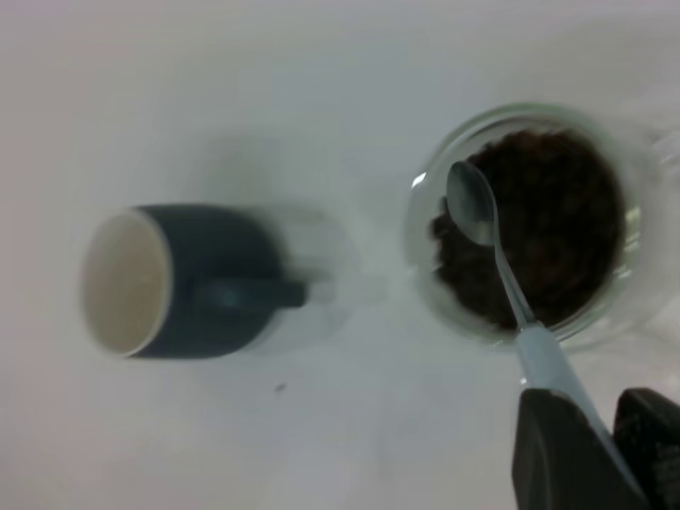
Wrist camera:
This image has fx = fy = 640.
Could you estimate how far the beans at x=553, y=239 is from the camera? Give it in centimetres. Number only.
24.1
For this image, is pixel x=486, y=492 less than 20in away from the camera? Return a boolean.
True
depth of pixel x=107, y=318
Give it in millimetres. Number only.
357
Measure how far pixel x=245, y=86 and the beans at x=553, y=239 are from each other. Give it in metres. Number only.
0.248
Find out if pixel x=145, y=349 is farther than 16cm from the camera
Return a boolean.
True
